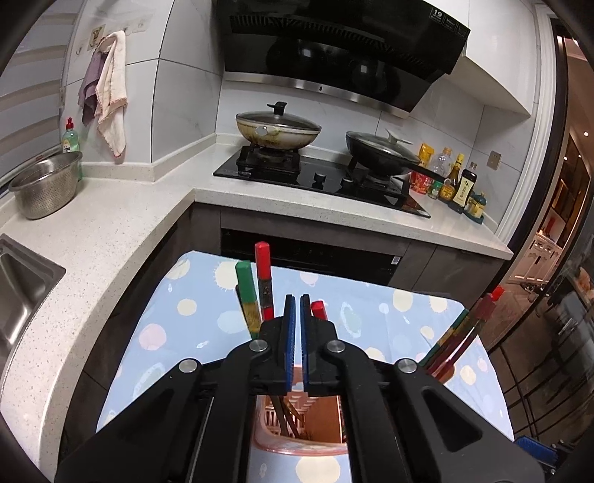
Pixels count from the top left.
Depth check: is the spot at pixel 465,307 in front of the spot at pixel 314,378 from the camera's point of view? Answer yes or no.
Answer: No.
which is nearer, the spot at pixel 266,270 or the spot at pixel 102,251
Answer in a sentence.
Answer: Between the spot at pixel 102,251 and the spot at pixel 266,270, the nearer to the camera turns out to be the spot at pixel 266,270.
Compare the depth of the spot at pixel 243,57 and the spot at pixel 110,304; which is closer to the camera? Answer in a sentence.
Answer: Out of the spot at pixel 243,57 and the spot at pixel 110,304, closest to the camera is the spot at pixel 110,304.
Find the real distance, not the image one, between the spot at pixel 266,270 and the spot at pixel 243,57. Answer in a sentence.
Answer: Measured point to point, the spot at pixel 266,270 and the spot at pixel 243,57 are 100.9 centimetres apart.
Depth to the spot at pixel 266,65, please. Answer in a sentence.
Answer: The camera sees the spot at pixel 266,65 at a depth of 75.7 centimetres.
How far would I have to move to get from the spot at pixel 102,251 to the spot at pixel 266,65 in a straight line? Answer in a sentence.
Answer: The estimated distance from the spot at pixel 266,65 to the spot at pixel 102,251 is 92.2 centimetres.
